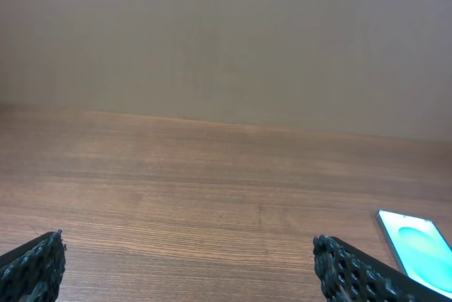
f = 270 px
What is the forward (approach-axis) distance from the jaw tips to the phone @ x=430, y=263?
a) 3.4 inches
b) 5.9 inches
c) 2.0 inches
b)
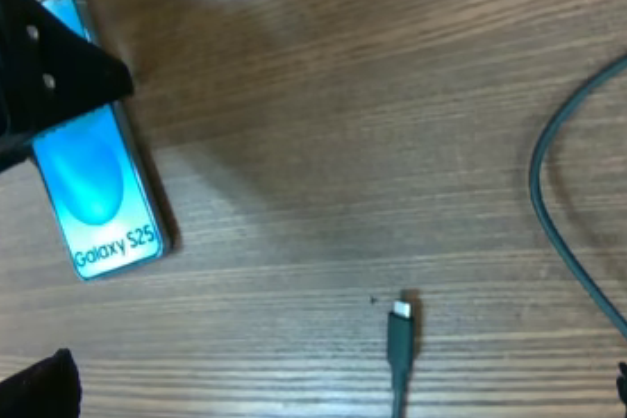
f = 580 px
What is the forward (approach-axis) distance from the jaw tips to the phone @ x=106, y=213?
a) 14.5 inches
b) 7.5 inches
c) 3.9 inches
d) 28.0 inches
b)
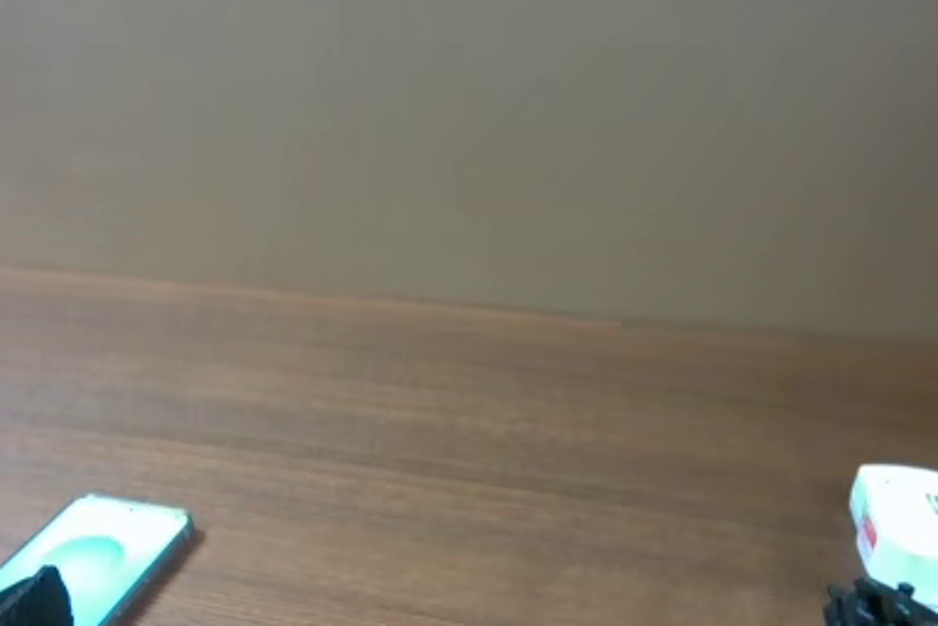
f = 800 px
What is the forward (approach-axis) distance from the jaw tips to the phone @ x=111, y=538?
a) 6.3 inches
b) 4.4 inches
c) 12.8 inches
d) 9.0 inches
d)
